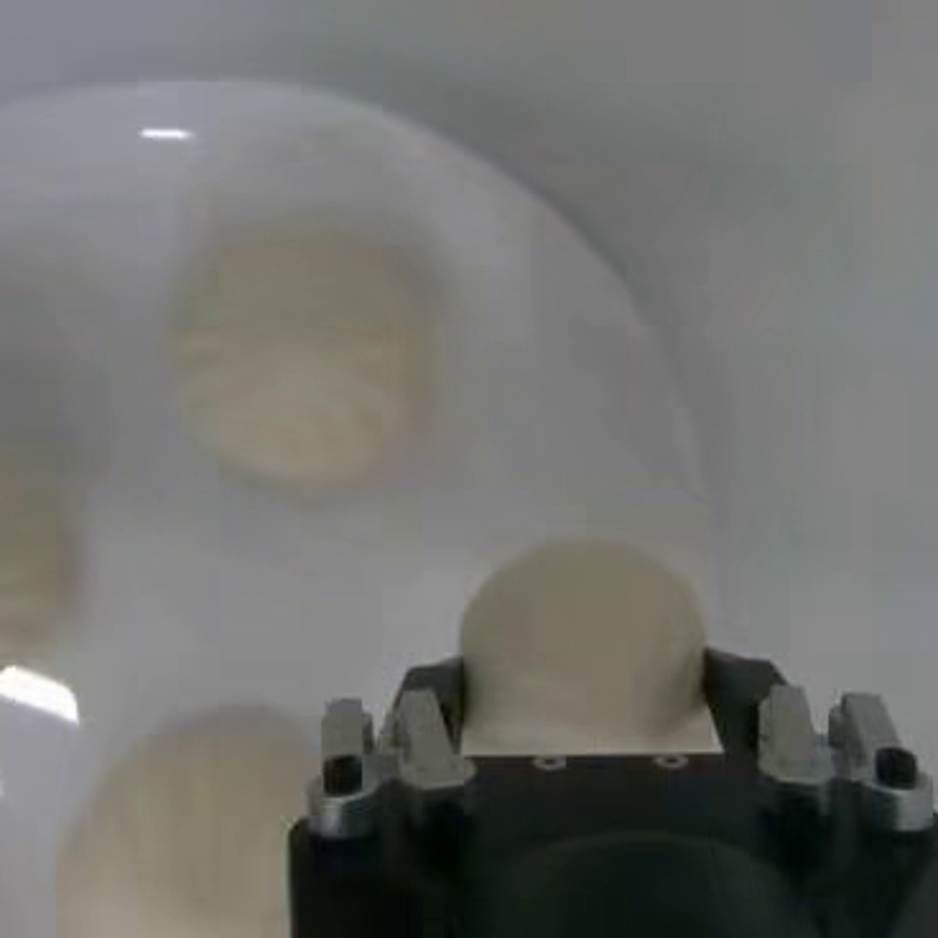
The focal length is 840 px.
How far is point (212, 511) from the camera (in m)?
0.257
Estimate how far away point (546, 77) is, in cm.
28.4
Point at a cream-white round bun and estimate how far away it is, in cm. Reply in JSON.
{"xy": [299, 337], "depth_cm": 26.0}
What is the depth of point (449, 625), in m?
0.281
